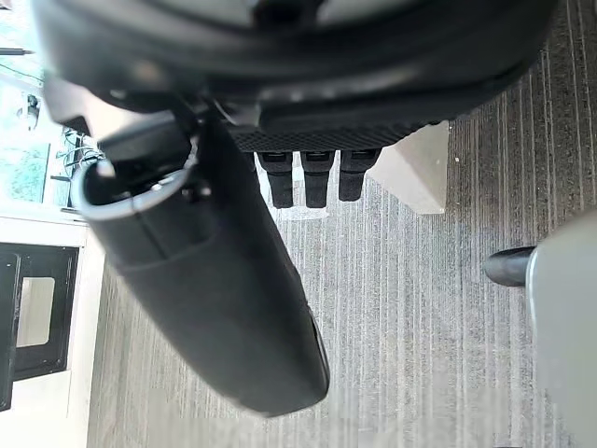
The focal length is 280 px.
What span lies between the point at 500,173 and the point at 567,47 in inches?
9.69

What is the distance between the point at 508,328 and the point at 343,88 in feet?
2.095

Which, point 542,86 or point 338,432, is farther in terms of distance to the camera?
point 338,432

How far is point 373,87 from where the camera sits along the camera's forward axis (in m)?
0.050

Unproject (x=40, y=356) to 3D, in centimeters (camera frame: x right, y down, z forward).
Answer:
(-106.9, 52.5, 112.5)

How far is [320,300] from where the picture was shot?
775mm

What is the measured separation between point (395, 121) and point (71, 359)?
5.641 feet

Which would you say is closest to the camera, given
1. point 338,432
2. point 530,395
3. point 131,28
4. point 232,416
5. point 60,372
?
point 131,28

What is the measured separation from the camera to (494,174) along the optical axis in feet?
1.810

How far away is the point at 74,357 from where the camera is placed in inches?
49.91

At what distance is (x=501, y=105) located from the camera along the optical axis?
0.548 meters

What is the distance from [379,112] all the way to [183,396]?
1.305 meters

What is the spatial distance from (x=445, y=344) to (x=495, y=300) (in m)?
0.136

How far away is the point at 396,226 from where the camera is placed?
0.663 m

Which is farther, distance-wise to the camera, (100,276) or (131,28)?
(100,276)

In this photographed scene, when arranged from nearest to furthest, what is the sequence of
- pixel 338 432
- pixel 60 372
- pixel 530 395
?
pixel 530 395 < pixel 338 432 < pixel 60 372

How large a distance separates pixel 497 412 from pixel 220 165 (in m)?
0.697

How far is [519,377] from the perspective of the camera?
0.503 metres

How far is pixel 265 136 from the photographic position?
0.264 feet

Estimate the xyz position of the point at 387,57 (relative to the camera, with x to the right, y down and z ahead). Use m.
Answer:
(0.014, -0.028, 0.046)

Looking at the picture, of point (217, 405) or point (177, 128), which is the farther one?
point (217, 405)

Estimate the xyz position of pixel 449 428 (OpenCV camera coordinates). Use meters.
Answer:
(0.296, 0.406, 0.561)

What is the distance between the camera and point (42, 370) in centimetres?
112.2
